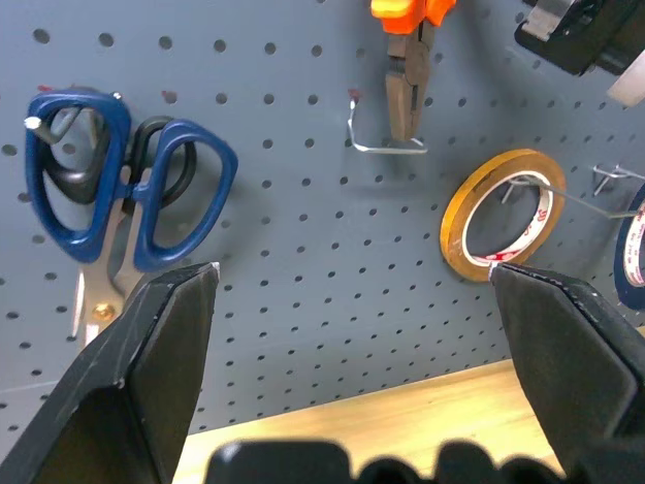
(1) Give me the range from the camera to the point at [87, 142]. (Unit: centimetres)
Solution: From where the picture was taken, the point at [87, 142] is about 18.7 centimetres away.
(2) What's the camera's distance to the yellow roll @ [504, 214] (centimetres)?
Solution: The z-distance from the camera to the yellow roll @ [504, 214] is 32.3 centimetres.
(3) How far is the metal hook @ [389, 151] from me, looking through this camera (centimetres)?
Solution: The camera's distance to the metal hook @ [389, 151] comes out to 25.0 centimetres.
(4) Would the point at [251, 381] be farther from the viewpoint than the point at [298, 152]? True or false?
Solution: true
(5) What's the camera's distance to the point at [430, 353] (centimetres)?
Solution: The point at [430, 353] appears at a camera distance of 39.4 centimetres.
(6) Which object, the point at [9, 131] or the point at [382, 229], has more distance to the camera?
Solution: Ranking the point at [9, 131] and the point at [382, 229] by depth, the farther comes out as the point at [382, 229].
